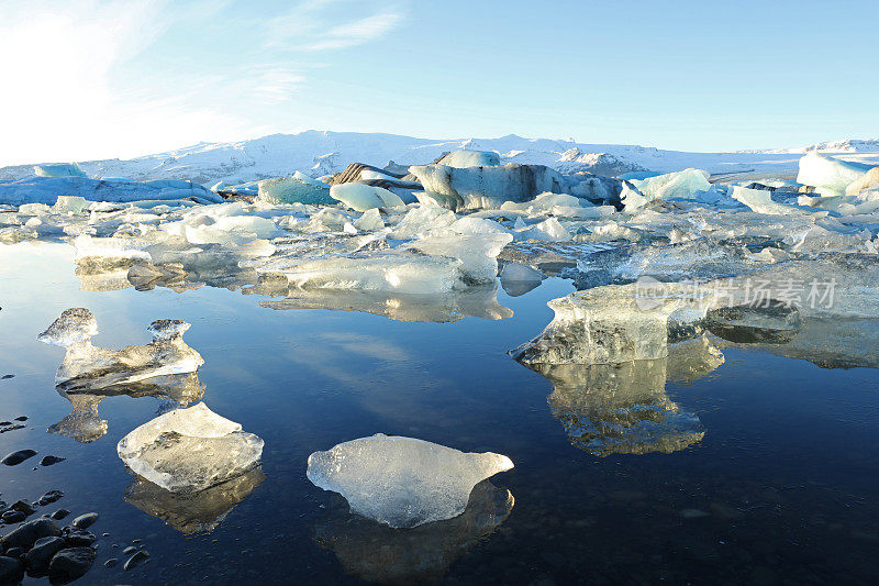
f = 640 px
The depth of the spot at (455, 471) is 182.1 cm.
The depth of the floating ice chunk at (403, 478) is 178.8 cm.
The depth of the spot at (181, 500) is 182.4 cm.
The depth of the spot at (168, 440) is 202.2 cm.
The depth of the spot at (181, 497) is 184.0 cm.
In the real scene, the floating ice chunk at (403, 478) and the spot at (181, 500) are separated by 64.3 cm, point to point.
